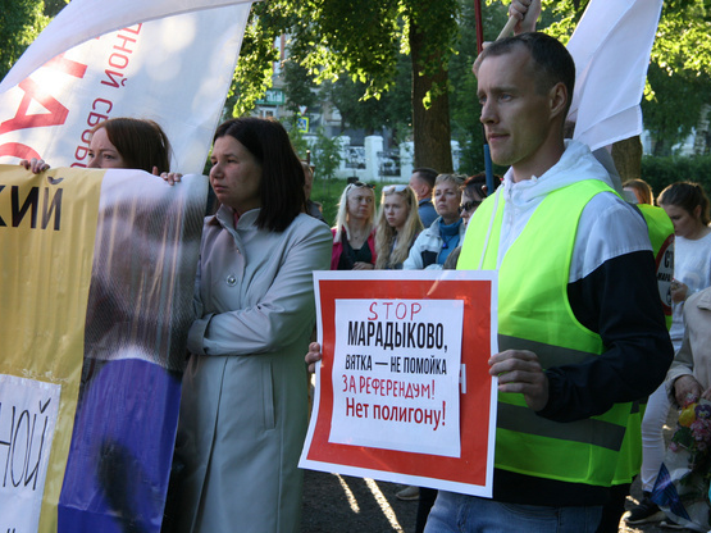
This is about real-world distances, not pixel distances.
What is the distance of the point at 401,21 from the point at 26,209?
1651cm

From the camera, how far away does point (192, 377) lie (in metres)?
3.25

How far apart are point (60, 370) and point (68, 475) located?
36 cm

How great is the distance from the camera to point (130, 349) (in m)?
3.14

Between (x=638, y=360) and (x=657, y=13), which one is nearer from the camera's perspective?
(x=638, y=360)

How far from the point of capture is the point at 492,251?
2479 millimetres

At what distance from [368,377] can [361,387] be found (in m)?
0.04

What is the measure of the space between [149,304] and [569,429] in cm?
153

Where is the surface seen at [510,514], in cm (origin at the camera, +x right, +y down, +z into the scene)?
(38, 62, 230)

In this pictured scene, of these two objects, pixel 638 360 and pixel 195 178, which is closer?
pixel 638 360

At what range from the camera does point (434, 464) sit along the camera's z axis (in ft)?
7.72

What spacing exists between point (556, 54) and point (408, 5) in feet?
37.3

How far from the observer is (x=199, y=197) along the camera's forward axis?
3.15m

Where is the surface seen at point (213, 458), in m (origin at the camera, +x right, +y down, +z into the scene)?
(-0.48, 0.65, 3.14)

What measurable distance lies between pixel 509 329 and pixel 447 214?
14.7ft

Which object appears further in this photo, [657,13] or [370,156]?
[370,156]

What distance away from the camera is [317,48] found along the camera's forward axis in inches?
625

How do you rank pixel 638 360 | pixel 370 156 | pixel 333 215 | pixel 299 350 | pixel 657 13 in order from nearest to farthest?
pixel 638 360
pixel 657 13
pixel 299 350
pixel 333 215
pixel 370 156

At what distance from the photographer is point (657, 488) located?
4364 mm

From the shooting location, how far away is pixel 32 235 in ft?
10.8

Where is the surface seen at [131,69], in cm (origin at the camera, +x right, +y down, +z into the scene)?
(-104, -92, 432)

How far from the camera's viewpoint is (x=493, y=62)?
237 centimetres

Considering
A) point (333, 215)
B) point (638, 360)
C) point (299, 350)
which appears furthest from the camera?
point (333, 215)
